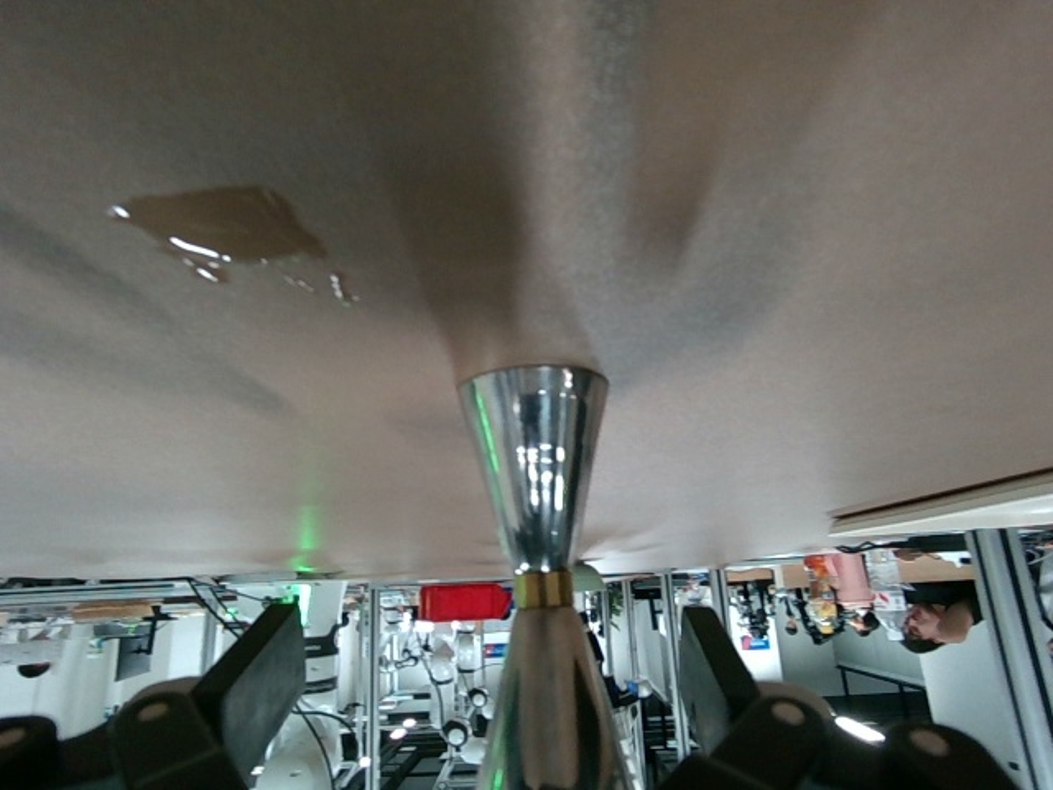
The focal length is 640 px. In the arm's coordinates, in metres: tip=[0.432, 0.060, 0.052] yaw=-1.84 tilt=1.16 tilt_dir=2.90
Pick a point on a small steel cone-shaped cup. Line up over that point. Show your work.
Small steel cone-shaped cup: at (532, 415)
Where the gripper would land: (480, 404)
Gap right in the picture ≈ 0.014 m
Gap up in the picture ≈ 0.024 m
Picture right, in the arm's axes = (cos(yaw), sin(yaw)) = (cos(-1.84), sin(-1.84)) = (-0.266, -0.964)
Picture up, in the arm's axes = (-sin(yaw), cos(yaw)) = (0.964, -0.266)
Move = gap right × picture right + gap up × picture up = 0.014 × (-0.266, -0.964) + 0.024 × (0.964, -0.266) = (0.019, -0.020) m
Target = tip + move = (0.432, 0.060) + (0.019, -0.020) = (0.451, 0.040) m
Distance to move = √(0.019² + (-0.020)²) = 0.028 m
Lined up to begin with (within 0.02 m)? 0.028 ≥ 0.02, so no
